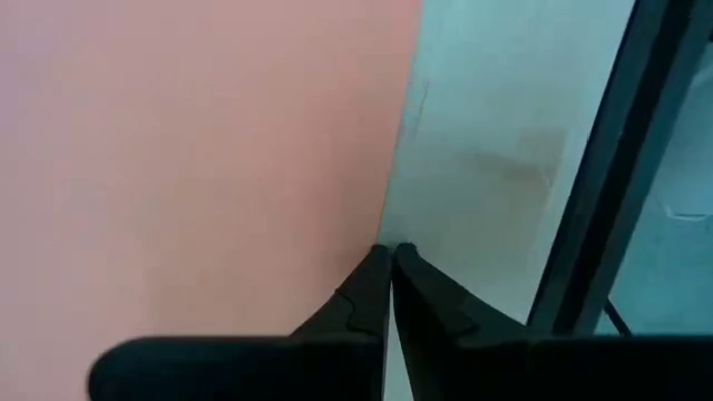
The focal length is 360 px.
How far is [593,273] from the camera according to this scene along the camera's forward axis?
0.11m

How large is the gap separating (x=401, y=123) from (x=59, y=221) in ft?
0.37

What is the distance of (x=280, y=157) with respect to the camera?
104 mm

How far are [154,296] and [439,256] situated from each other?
95 millimetres

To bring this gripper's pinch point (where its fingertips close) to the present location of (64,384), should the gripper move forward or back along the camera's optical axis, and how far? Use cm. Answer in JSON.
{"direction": "forward", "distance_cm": 2.5}

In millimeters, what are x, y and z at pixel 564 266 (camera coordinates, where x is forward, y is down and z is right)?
(110, 20, 63)

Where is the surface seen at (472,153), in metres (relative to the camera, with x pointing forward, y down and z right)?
(0.101, -0.014, 0.032)

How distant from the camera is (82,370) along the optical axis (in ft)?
0.43

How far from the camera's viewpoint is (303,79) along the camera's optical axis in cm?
9.8

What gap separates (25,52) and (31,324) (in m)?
0.09

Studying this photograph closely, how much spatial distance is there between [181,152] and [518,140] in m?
0.10

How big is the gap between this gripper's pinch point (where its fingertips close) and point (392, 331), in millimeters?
22

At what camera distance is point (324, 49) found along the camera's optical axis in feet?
0.31

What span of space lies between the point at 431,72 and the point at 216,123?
0.201 ft

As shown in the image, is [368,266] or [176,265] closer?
[368,266]

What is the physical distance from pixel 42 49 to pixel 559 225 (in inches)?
6.19

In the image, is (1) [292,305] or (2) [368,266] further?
(1) [292,305]

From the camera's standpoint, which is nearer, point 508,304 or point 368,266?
point 368,266

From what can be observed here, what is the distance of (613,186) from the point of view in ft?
0.33

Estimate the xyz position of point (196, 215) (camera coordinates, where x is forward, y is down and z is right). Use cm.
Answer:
(11.1, 0.4, -5.0)

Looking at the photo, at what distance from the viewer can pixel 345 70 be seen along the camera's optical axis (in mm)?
96

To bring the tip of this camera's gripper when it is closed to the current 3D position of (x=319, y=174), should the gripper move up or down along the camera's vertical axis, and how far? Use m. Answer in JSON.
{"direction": "up", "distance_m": 0.028}

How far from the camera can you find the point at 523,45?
9.2 centimetres

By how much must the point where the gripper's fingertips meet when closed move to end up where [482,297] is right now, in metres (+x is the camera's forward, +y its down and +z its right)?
(0.003, 0.011, 0.029)

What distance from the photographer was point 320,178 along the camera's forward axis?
0.344 ft
